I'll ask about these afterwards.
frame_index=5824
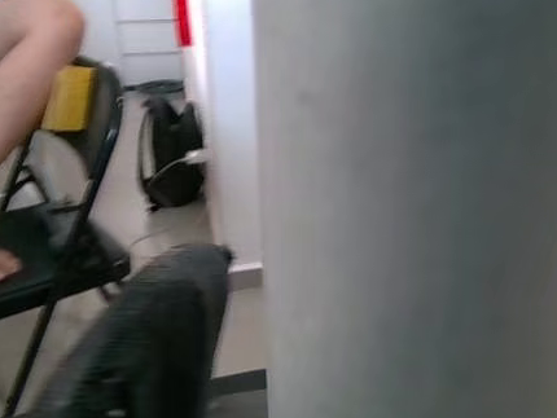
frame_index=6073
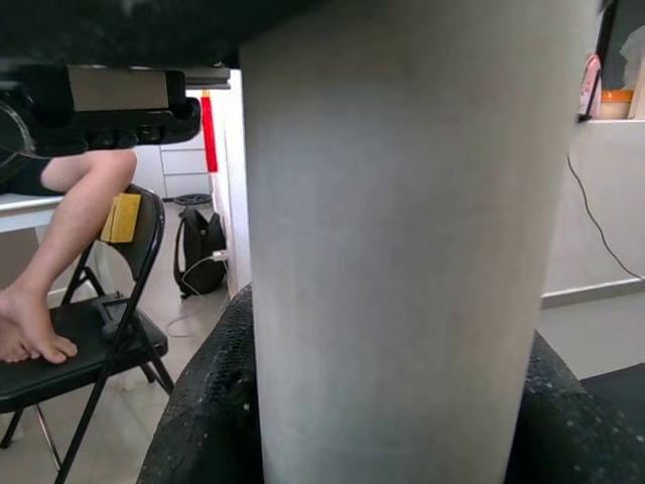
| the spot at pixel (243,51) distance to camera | 6 cm. |
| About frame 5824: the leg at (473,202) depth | 5 cm. |
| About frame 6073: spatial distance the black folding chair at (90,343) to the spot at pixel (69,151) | 90 cm. |
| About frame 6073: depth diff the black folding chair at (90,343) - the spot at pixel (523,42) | 79 cm. |
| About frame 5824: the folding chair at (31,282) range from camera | 83 cm. |
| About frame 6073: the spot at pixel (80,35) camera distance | 5 cm. |
